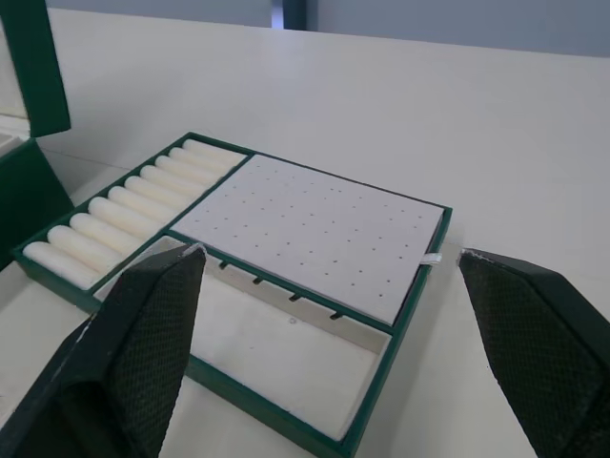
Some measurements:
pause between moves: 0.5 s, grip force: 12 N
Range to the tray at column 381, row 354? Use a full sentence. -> Relative to the camera, the tray at column 381, row 354 sits at a depth of 16.3 cm.
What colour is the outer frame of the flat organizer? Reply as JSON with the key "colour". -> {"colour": "green"}
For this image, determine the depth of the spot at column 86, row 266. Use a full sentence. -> The spot at column 86, row 266 is at a depth of 20.0 cm.
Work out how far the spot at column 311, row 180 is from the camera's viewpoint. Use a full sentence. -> Judging by eye, the spot at column 311, row 180 is 24.2 cm from the camera.
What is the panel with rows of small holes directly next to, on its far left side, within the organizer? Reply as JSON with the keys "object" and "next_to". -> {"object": "panel with small holes", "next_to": "row of padded rolls"}
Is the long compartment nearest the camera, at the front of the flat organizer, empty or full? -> Empty
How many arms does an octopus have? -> Eight
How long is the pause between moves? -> 0.5 s
